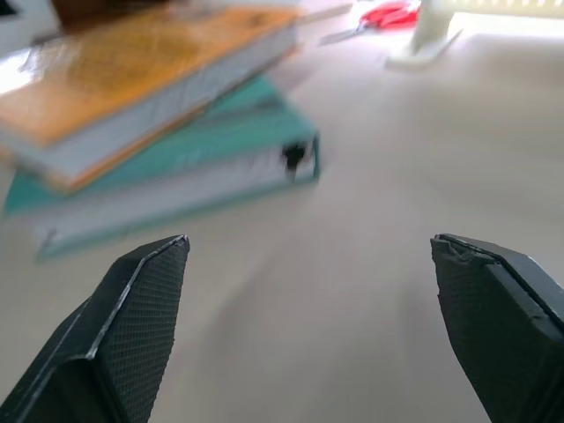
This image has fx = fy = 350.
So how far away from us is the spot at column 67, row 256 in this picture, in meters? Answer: 0.163
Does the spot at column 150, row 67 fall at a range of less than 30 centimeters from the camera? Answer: yes
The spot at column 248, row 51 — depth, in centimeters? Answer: 22.8
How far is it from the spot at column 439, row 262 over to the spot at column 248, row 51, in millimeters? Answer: 191
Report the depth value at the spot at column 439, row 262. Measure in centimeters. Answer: 9.3
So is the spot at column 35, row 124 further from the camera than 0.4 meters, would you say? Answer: no
